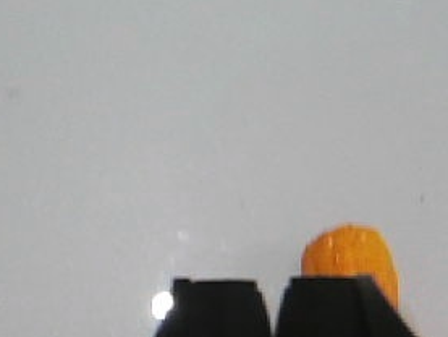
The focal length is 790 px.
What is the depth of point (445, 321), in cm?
38.3
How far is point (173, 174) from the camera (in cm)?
46.6
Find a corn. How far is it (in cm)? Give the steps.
Position in the image: (348, 256)
Endpoints: (311, 242), (398, 272)
Apparent size = sqrt((398 - 311)^2 + (272 - 242)^2) = 92 px
True size: about 4.2 cm
Depth = focal length * true size / apparent size = 790 * 4.2 / 92 = 36.1 cm
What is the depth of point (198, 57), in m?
0.54
